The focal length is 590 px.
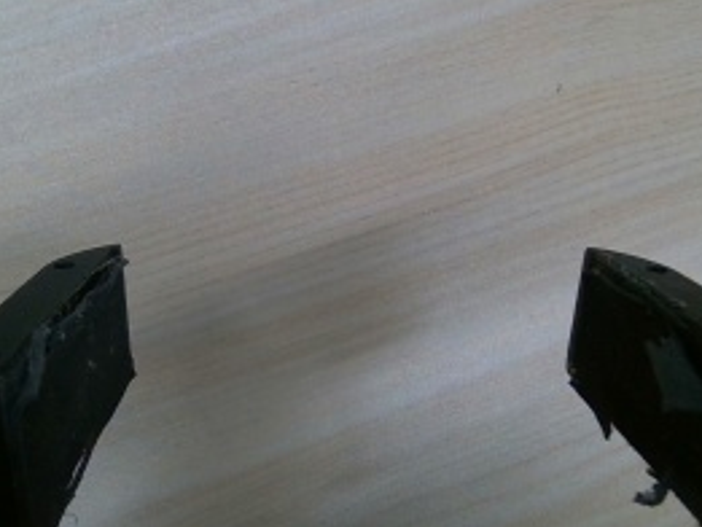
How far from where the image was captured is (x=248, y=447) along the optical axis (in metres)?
0.128

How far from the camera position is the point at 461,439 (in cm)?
14.0

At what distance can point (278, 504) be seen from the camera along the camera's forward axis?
12.9 cm

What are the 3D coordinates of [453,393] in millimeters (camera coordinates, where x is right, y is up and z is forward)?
(24, -31, 140)

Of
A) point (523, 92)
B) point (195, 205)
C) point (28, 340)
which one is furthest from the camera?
point (523, 92)

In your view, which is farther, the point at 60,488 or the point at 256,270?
the point at 256,270

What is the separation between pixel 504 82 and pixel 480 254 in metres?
0.043

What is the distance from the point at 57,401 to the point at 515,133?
119 millimetres

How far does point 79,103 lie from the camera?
0.122 m

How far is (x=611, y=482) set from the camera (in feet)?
0.488

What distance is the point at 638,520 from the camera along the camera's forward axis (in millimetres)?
150

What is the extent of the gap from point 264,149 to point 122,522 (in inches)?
3.42

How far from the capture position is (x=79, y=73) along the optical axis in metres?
0.122

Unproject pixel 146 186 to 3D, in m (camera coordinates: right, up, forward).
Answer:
(-0.045, 0.017, 0.125)

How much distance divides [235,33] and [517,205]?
0.079 m

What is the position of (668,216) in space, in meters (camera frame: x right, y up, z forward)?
(0.081, 0.012, 0.156)

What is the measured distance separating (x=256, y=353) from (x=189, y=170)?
4.3cm

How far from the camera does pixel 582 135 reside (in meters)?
0.151

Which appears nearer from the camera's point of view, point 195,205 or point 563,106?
point 195,205

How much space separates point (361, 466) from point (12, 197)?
0.318 ft

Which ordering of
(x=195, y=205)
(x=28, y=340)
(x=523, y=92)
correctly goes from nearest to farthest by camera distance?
(x=28, y=340) → (x=195, y=205) → (x=523, y=92)

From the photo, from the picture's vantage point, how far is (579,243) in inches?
5.89
